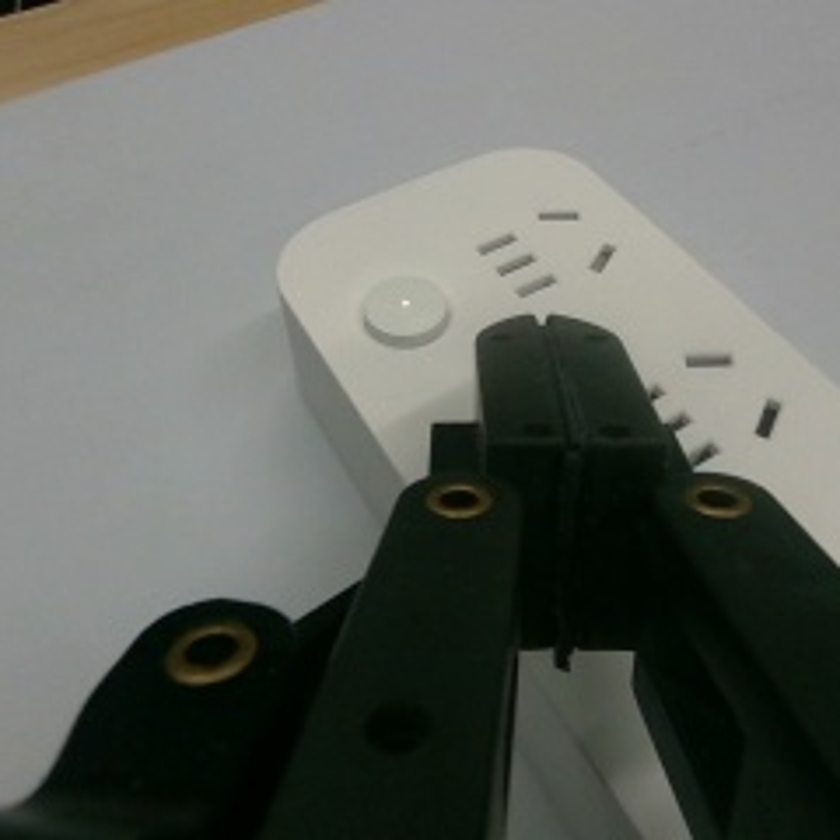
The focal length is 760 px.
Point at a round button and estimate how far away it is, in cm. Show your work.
Pixel: (404, 313)
Endpoints: (362, 311), (446, 311)
Span in the image = 446 - 362 = 84 px
Actual span ≈ 1.4 cm
Depth = focal length × actual span / span in the image = 760 × 1.4 / 84 = 12.7 cm
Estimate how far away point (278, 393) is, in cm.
16.3
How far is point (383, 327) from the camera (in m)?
0.13
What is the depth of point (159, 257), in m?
0.19
